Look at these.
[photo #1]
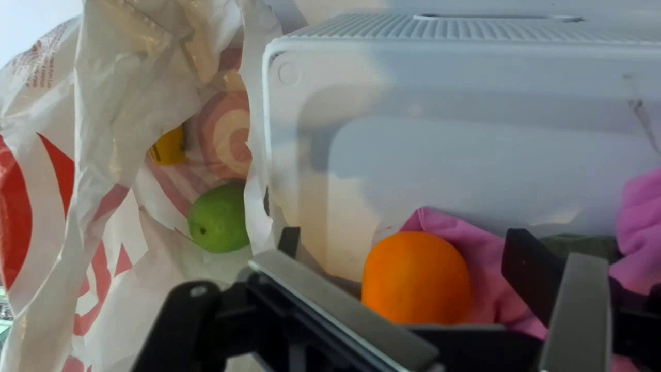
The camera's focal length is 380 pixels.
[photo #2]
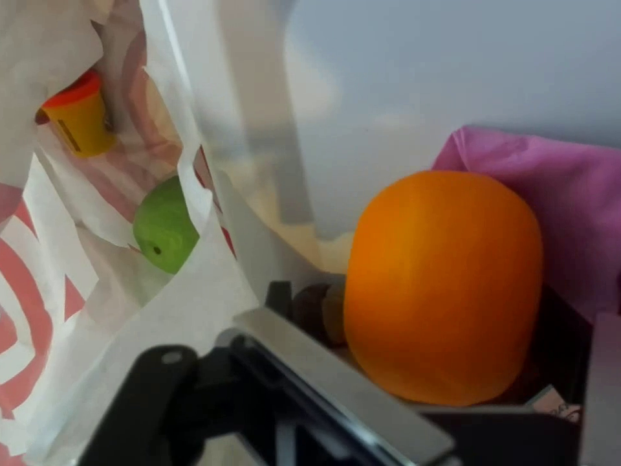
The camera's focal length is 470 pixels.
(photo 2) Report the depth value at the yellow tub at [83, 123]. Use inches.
Around 14.1 inches

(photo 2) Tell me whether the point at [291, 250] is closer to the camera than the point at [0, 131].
Yes

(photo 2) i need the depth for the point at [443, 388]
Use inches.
Around 5.2 inches

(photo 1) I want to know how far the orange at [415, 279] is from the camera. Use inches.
Around 7.9 inches

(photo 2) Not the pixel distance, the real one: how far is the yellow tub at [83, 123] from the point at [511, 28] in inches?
Around 12.4 inches

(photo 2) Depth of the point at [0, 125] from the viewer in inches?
Around 10.2 inches

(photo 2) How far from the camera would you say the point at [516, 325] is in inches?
Around 5.1 inches

